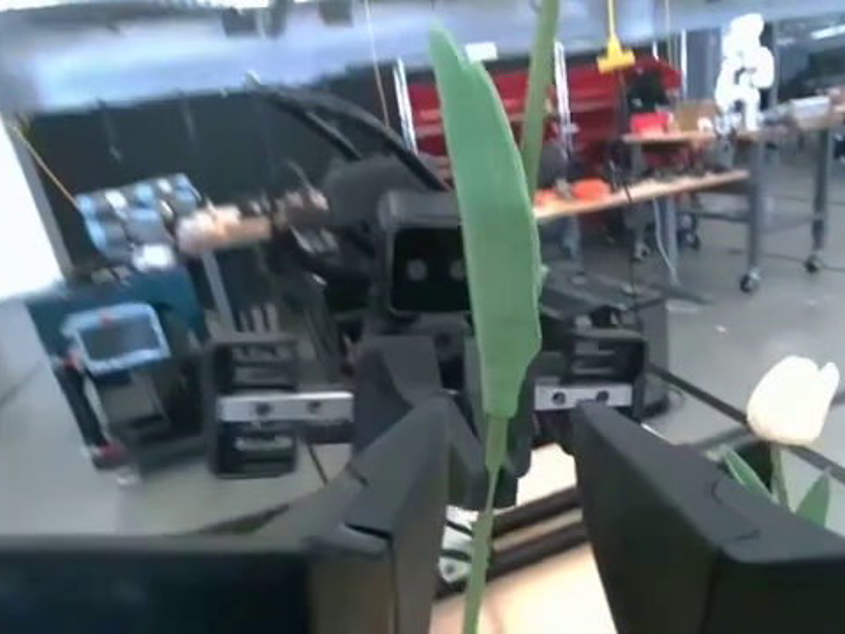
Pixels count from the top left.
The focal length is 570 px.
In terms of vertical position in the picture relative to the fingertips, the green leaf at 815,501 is further down.
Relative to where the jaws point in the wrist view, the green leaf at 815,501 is 12.8 cm down.
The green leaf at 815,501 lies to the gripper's right.
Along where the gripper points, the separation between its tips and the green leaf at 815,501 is 13.8 cm.
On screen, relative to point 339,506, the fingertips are higher.
